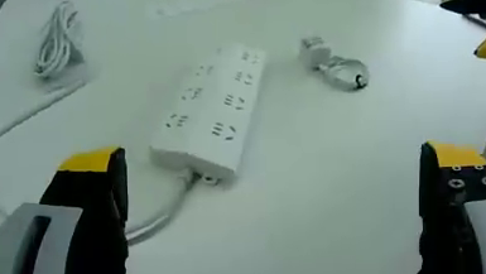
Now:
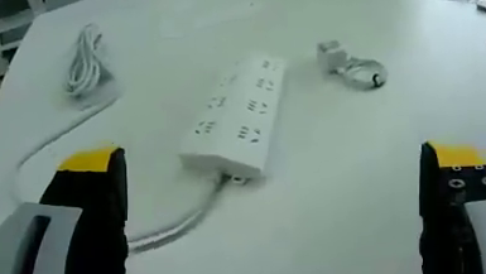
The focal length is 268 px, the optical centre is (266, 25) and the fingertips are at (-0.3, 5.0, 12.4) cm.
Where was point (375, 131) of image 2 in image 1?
[356, 134]
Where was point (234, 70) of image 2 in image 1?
[211, 59]
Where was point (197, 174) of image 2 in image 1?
[167, 171]
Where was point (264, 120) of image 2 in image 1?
[240, 117]
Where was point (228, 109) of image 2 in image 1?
[203, 102]
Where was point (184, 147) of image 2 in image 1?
[154, 141]
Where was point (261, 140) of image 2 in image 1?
[236, 138]
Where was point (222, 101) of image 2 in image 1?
[197, 93]
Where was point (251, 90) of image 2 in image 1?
[229, 83]
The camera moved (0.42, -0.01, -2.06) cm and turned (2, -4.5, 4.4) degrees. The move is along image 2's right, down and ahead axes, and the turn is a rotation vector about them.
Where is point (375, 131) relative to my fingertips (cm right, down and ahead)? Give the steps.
In image 1: (356, 134)
Lens distortion: too large to triangulate
Depth by eye ~ 28.8 cm
Right of the camera ~ 13.3 cm
Down from the camera ~ 13.0 cm
Offset = (right, down, depth) - fingertips = (13.3, 13.0, 28.8) - (-0.3, 5.0, 12.4) = (13.6, 8.0, 16.4) cm
Would the fingertips close on that exact spot? no
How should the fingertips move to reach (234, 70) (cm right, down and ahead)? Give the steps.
In image 1: (211, 59)
Lens distortion: small
Corrected for the turn = (211, 59) rotated by (-2, 4.5, -4.4) degrees = (235, 71)
Disparity in x = 235 - 234 = 1 px, too small to triangulate
Depth by eye ~ 38.6 cm
Right of the camera = (x - centre x) * depth / focal length = (234 - 266) * 38.6 / 268 = -4.6 cm
Down from the camera = (y - centre y) * depth / focal length = (70 - 25) * 38.6 / 268 = 6.5 cm
Offset = (right, down, depth) - fingertips = (-4.6, 6.5, 38.6) - (-0.3, 5.0, 12.4) = (-4.3, 1.5, 26.2) cm
Would the fingertips close on that exact spot? no
